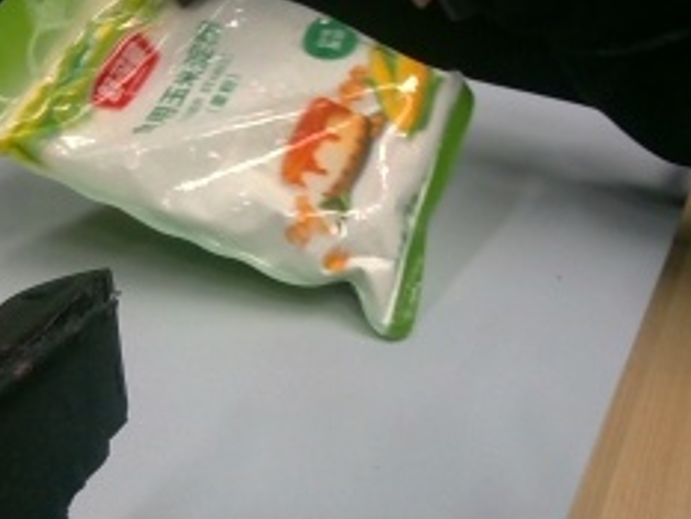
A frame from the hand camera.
Along the viewing direction, how far away is the surface at (x=176, y=78)? No need to be exact. Reply in plain English.
The surface at (x=176, y=78) is at a depth of 29 cm.
Along the viewing direction, how far away is the surface at (x=81, y=173)? No need to be exact. Reply in plain English.
The surface at (x=81, y=173) is at a depth of 26 cm.
Along the viewing direction, how far away is the surface at (x=395, y=381)? No need to be exact. Reply in plain English.
The surface at (x=395, y=381) is at a depth of 24 cm.
Along the viewing direction, how far away is the surface at (x=422, y=149)? No need to be exact. Reply in plain English.
The surface at (x=422, y=149) is at a depth of 30 cm.
Along the viewing direction, how far away is the surface at (x=618, y=493)? No need to be exact. Reply in plain English.
The surface at (x=618, y=493) is at a depth of 23 cm.
Along the viewing direction, how far away is the surface at (x=591, y=271)? No need to be exact. Reply in plain English.
The surface at (x=591, y=271) is at a depth of 31 cm.
Say the depth of the surface at (x=182, y=499). No need to be exact. Reply in plain English.
Seen from the camera, the surface at (x=182, y=499) lies at a depth of 20 cm.
